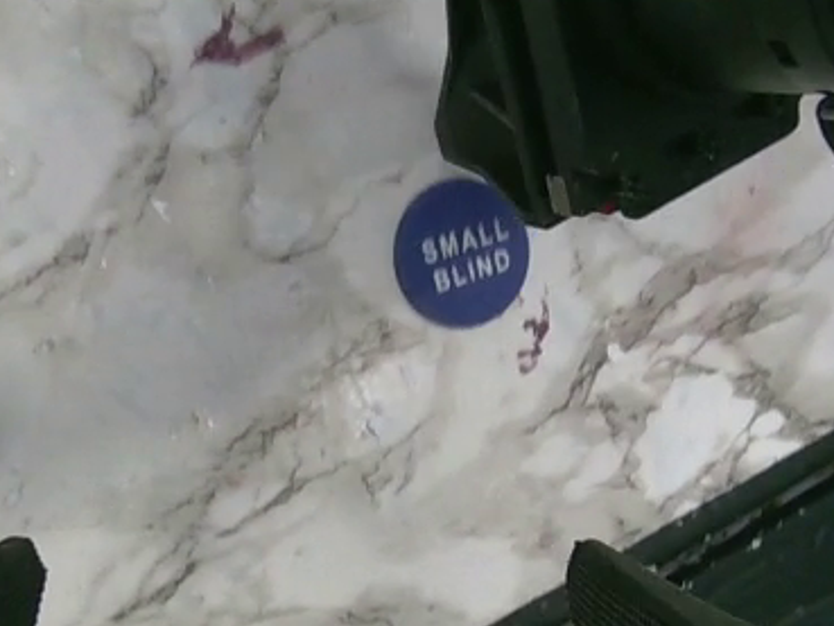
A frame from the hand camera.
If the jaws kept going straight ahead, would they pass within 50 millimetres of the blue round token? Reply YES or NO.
NO
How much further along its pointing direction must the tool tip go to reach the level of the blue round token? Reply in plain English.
Approx. 152 millimetres.
